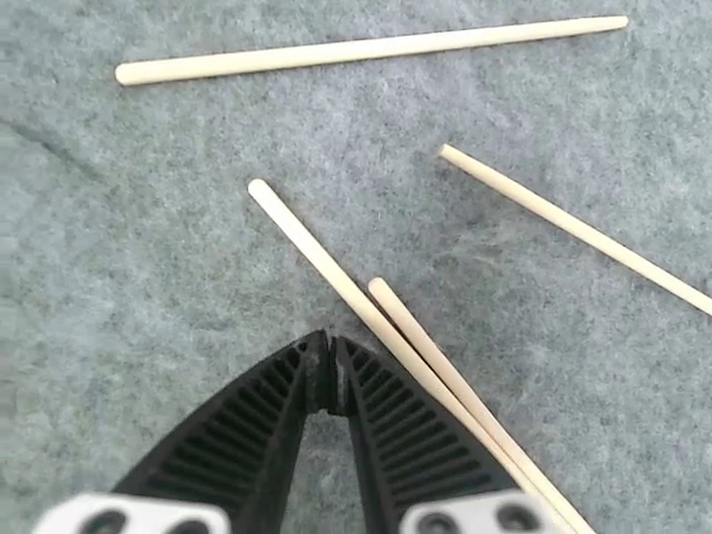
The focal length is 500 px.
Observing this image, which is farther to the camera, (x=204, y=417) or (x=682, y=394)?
(x=682, y=394)

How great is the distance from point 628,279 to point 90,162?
18.7cm

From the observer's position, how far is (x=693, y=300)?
7.84 inches

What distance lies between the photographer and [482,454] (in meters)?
0.087

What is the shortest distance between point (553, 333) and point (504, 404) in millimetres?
32

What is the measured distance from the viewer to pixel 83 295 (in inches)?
5.14

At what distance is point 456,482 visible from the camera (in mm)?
82

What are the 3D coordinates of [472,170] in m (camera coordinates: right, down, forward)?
(0.037, -0.034, 0.174)

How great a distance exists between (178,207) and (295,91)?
53 mm

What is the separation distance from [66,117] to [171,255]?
0.046 m

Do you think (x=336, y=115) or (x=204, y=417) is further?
(x=336, y=115)

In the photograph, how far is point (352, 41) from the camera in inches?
6.67

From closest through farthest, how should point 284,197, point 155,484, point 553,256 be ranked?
point 155,484 < point 284,197 < point 553,256

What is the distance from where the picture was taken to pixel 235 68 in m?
0.151

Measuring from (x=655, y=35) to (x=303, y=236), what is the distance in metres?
0.186

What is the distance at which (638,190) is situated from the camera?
7.95 inches

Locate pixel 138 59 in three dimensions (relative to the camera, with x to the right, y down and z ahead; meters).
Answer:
(-0.066, -0.060, 0.145)

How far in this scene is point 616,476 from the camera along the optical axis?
178 mm

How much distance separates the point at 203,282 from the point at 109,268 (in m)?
0.024

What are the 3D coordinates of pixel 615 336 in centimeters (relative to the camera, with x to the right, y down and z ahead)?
(9.2, 2.6, 18.7)

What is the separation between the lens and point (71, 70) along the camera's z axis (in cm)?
13.9

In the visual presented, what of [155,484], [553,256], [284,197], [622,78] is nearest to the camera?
[155,484]
